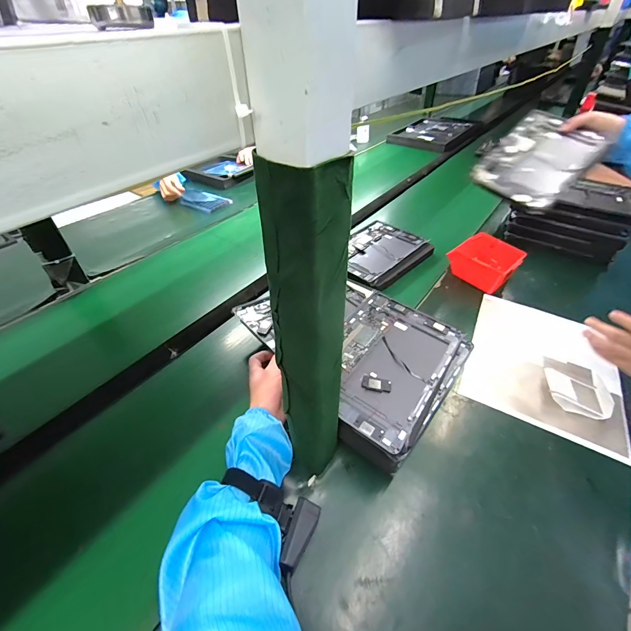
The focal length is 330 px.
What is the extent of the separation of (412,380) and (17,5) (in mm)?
798

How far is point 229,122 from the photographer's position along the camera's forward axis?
0.167 meters

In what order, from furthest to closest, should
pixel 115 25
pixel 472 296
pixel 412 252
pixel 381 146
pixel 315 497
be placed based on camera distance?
pixel 381 146, pixel 412 252, pixel 472 296, pixel 315 497, pixel 115 25

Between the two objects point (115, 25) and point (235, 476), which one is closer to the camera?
point (115, 25)

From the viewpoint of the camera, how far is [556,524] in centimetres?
43.1

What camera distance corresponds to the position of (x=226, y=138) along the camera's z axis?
6.68 inches

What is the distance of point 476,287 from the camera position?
2.452 ft

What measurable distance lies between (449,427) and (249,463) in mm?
305

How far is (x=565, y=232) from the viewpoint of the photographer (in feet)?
2.802

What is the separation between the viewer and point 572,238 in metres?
0.856

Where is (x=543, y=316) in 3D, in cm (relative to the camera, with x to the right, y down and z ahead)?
(48.0, 0.3, 68.9)

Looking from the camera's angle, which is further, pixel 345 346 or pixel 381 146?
pixel 381 146

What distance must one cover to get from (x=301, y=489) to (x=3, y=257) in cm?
95.0

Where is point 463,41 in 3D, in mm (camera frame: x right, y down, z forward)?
(157, -289, 346)

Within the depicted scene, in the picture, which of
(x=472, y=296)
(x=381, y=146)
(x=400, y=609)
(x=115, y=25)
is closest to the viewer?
(x=115, y=25)

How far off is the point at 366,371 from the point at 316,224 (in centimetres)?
31.4

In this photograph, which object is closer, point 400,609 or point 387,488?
point 400,609

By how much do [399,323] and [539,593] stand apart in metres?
0.370

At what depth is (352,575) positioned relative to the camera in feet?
1.241

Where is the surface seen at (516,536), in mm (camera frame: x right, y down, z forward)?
(255, 280, 415)

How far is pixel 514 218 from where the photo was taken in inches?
35.13

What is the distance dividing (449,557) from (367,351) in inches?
10.60

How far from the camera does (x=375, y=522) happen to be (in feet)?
1.363
